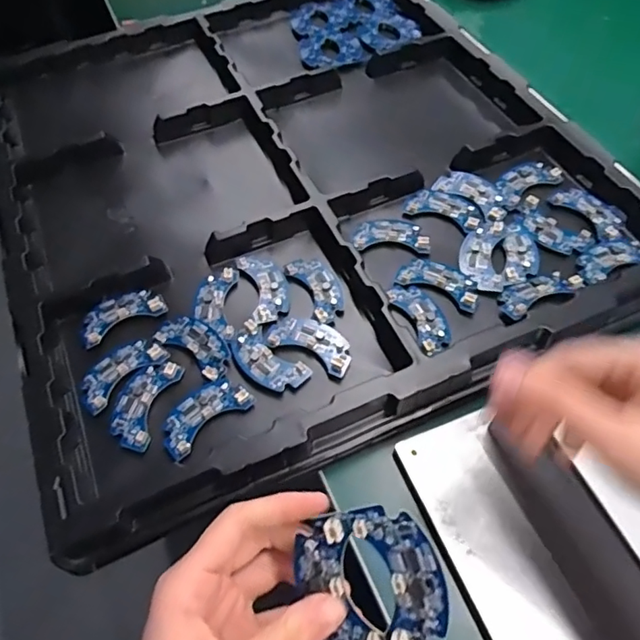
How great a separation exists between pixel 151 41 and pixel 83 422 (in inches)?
18.04

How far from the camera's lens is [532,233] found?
17.41 inches

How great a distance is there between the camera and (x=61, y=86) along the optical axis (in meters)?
0.56

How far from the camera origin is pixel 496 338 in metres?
0.36

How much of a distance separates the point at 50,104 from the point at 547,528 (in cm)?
59.3

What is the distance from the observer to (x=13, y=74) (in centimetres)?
54.4

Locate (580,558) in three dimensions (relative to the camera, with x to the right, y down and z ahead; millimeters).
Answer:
(146, 134, 308)

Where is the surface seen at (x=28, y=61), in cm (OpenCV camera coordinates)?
(-31.5, -28.0, 55.0)

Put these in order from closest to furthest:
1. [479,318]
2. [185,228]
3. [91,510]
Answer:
[91,510] → [479,318] → [185,228]

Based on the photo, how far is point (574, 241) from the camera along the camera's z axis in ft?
1.43

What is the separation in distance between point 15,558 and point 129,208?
99.6 cm

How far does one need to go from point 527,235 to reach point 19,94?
20.82 inches

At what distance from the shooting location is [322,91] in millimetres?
550

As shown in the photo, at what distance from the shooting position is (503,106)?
53.6 cm

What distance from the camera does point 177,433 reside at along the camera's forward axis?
1.146 ft

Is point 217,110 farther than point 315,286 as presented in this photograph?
Yes

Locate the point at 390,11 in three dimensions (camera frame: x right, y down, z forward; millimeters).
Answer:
(83, -368, 628)

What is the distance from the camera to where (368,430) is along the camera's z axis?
359mm

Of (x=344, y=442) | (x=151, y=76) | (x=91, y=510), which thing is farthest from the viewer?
(x=151, y=76)

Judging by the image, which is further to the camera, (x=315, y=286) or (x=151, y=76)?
(x=151, y=76)

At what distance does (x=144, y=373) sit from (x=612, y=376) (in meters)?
0.28

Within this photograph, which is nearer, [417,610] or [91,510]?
[417,610]

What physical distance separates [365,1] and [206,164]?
0.33 meters
